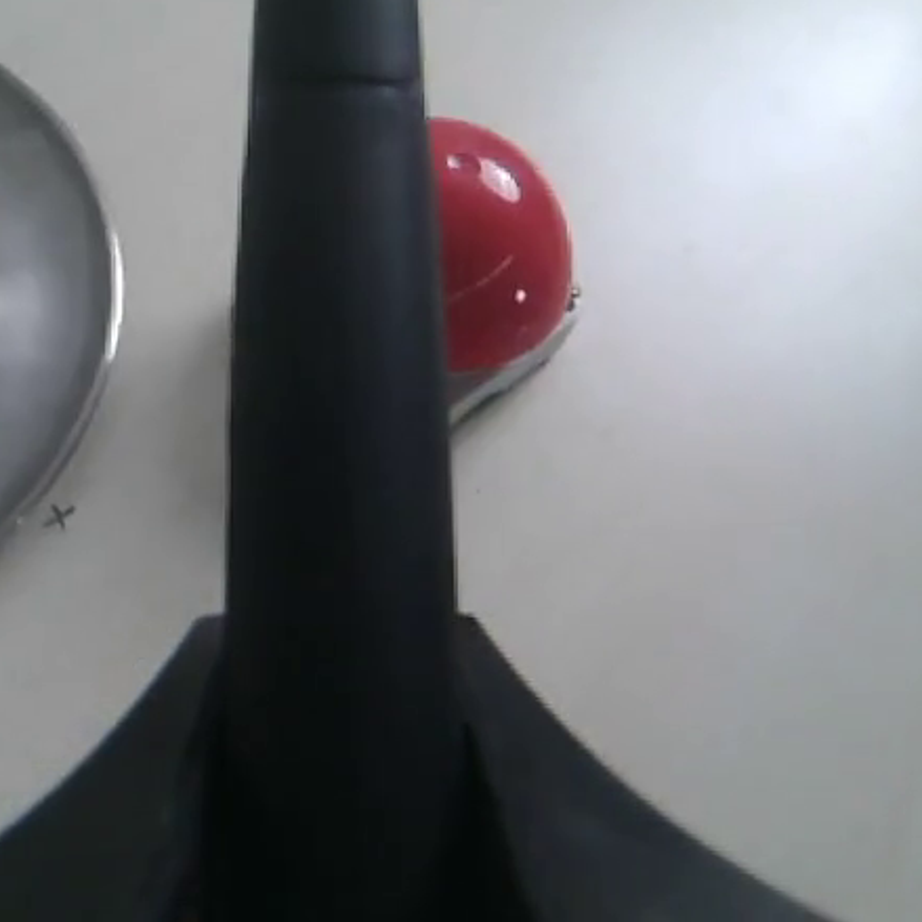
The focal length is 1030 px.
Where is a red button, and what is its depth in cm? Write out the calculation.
Location: (505, 225)
Edges: (496, 135), (514, 359)
Size in pixels = sqrt((514 - 496)^2 + (359 - 135)^2) = 225 px
True size: about 6.8 cm
Depth = focal length * true size / size in pixels = 1030 * 6.8 / 225 = 31.1 cm
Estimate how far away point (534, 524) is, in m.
0.33
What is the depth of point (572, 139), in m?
0.41
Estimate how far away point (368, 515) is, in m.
0.08
